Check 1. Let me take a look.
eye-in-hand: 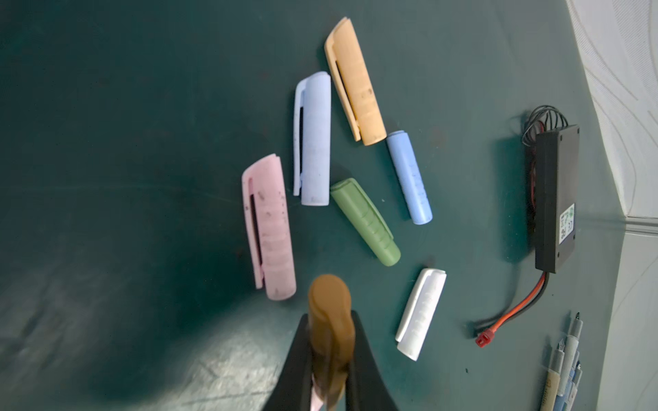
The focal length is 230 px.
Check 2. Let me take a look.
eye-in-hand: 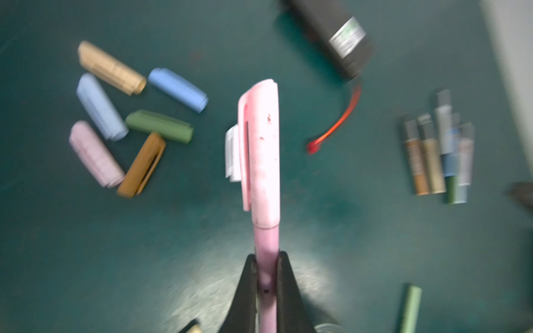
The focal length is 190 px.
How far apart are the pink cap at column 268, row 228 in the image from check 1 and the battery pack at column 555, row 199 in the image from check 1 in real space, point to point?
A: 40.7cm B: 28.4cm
B
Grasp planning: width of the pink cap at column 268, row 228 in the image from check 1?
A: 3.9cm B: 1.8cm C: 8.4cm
B
